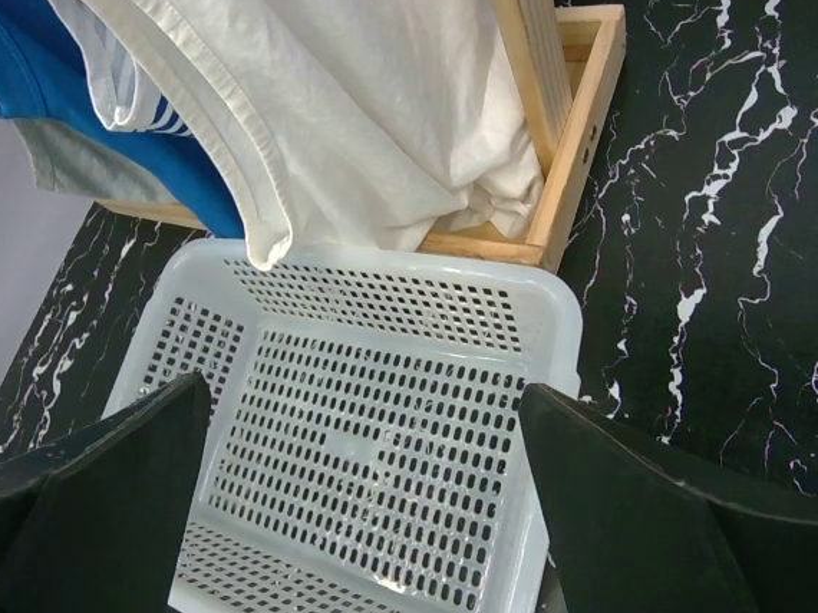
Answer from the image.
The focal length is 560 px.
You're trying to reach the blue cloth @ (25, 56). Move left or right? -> left
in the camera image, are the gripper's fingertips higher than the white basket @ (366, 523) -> yes
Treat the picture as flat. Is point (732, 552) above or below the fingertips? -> below
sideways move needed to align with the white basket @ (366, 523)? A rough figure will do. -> right by 4mm
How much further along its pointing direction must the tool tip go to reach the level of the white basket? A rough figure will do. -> 80mm
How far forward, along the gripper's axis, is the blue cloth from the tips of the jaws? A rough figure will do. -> 244mm
